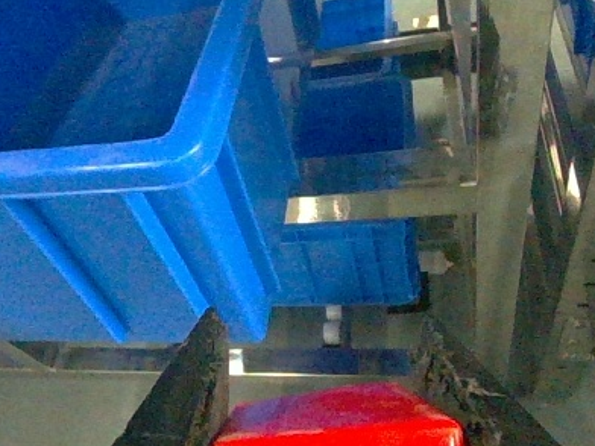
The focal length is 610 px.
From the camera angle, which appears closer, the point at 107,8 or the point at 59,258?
the point at 59,258

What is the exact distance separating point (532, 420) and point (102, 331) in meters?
0.349

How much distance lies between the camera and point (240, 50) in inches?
12.15

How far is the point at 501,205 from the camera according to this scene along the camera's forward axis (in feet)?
1.705

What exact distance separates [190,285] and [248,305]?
34mm

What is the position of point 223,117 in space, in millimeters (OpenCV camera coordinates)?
(-34, -48, 274)

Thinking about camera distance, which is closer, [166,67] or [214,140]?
[214,140]

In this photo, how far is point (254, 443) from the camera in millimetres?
80

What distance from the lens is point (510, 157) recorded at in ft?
1.545

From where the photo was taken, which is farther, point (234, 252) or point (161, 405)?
point (234, 252)

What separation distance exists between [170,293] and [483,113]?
264 millimetres

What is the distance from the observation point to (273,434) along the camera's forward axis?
0.082 meters

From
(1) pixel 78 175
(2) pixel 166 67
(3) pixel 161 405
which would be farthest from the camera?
(2) pixel 166 67

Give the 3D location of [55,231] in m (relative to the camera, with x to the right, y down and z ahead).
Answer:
(-0.130, 0.004, 0.318)

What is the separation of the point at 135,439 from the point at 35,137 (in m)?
0.612

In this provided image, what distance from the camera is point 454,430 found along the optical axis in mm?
76

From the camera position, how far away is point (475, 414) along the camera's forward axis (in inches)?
2.95

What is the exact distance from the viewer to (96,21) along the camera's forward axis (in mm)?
723

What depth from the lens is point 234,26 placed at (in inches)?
12.24

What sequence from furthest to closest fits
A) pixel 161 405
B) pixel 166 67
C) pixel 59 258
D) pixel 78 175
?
pixel 166 67 → pixel 59 258 → pixel 78 175 → pixel 161 405

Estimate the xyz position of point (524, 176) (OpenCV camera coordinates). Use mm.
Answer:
(179, -37, 491)

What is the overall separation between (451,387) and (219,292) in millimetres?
204

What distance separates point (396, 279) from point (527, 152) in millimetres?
401
